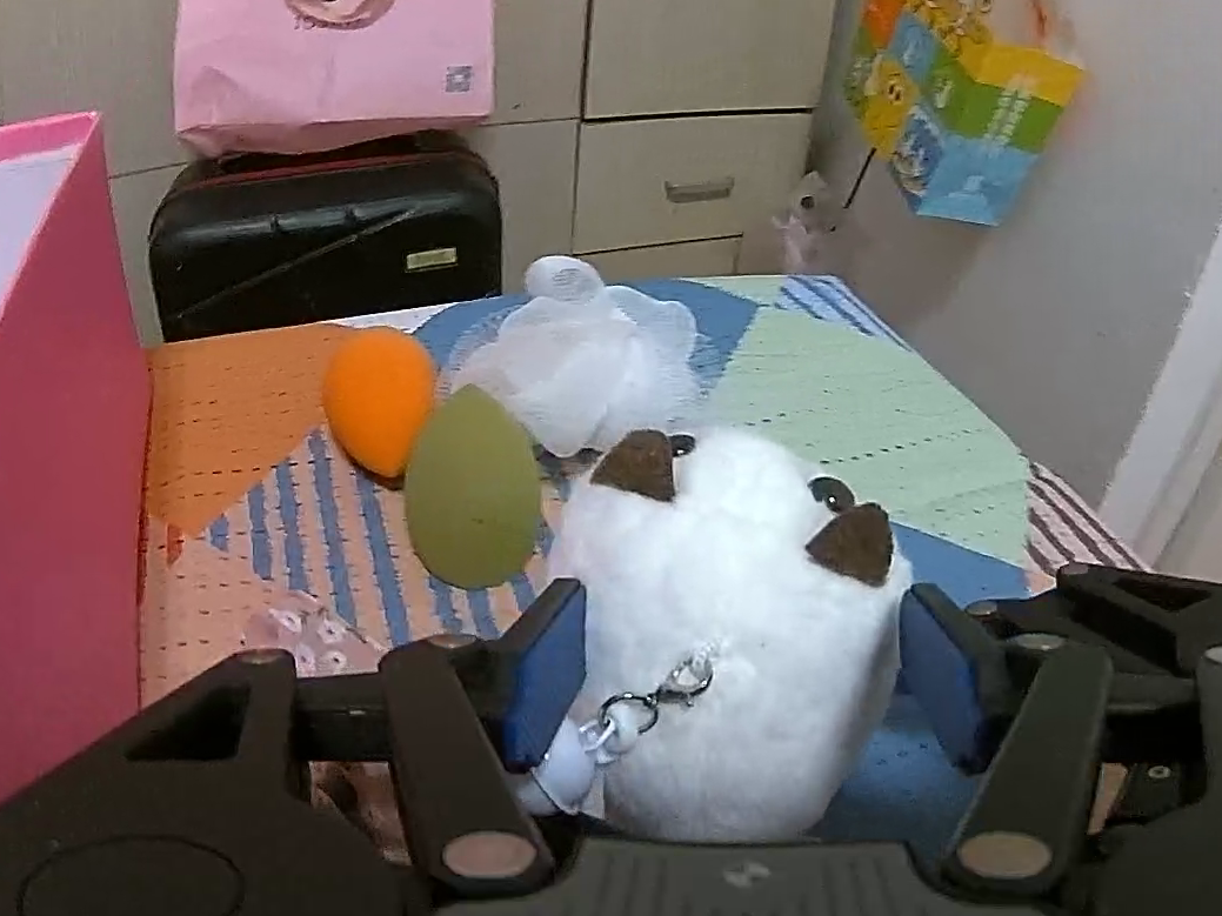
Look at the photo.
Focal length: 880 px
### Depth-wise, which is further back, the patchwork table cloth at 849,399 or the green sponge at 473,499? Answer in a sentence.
In terms of distance to the camera, between the patchwork table cloth at 849,399 and the green sponge at 473,499 the larger belongs to the patchwork table cloth.

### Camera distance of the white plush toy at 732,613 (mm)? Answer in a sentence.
In this image, the depth of the white plush toy at 732,613 is roughly 142 millimeters.

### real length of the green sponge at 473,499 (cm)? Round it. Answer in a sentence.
Lengthwise, the green sponge at 473,499 comes in at around 6 centimeters.

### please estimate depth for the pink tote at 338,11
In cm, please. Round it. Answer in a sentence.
The estimated depth of the pink tote at 338,11 from the camera is 70 centimeters.

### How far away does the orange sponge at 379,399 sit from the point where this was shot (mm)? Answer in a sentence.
From the viewpoint of this photo, the orange sponge at 379,399 is 258 millimeters away.

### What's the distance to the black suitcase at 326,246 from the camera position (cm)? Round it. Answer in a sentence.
The black suitcase at 326,246 has a depth from the camera of 73 centimeters.

